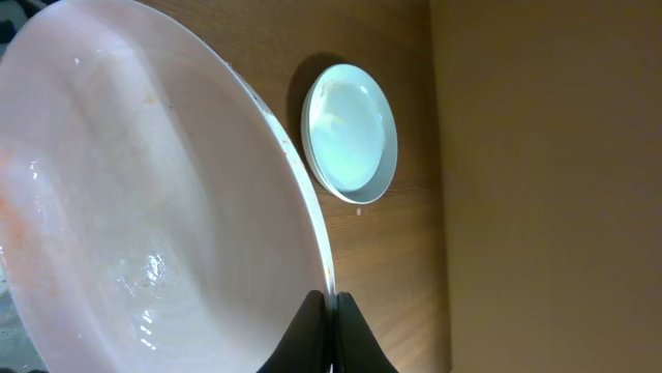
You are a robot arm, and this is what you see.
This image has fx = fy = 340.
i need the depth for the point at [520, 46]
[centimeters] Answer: 60.3 cm
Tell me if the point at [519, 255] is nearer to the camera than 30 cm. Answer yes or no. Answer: No
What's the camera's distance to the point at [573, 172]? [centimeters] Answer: 55.5 cm
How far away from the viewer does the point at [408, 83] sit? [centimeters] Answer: 61.9 cm
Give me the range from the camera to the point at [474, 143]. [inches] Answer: 26.0 in
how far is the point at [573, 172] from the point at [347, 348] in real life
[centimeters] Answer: 64.1 cm
